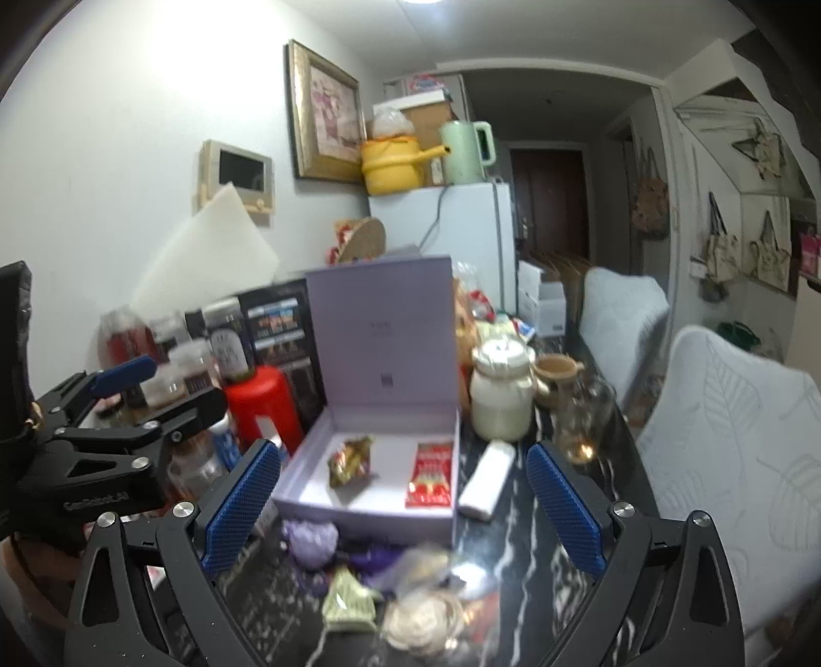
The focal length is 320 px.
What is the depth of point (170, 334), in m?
0.370
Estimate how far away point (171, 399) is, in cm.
28.8
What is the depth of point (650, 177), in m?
1.415
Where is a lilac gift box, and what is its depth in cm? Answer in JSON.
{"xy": [383, 316], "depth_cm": 46.1}
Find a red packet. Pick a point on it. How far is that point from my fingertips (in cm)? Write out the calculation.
Where the fingertips would meet: at (406, 437), depth ≈ 12.9 cm
Red packet: at (429, 487), depth ≈ 38.9 cm
Ahead = object depth - fingertip depth = 38.9 - 12.9 = 26.0 cm
Right of the fingertips ≈ 3.2 cm
Down from the fingertips ≈ 14.5 cm
Total distance = sqrt(ahead^2 + right^2 + down^2) = sqrt(26.0^2 + 3.2^2 + 14.5^2) = 29.9 cm
